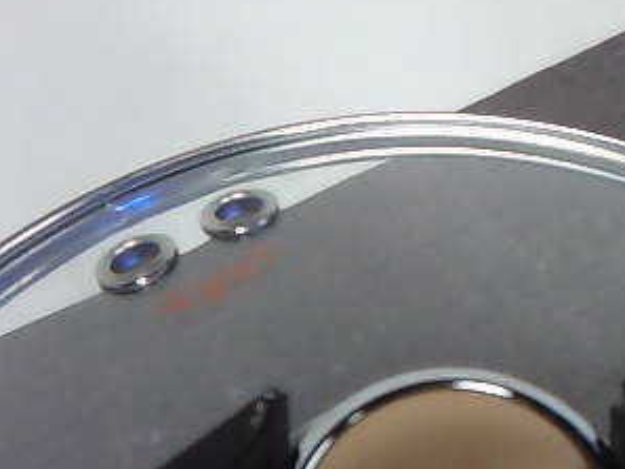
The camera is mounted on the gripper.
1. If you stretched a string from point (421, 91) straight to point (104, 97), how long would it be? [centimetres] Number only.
29.5
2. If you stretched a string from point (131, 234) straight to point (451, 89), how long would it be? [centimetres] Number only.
75.7
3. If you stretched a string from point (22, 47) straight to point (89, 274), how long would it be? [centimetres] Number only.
59.8
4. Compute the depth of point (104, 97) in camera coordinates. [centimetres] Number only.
81.3
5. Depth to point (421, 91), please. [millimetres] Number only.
921
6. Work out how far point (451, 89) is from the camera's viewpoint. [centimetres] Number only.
93.2
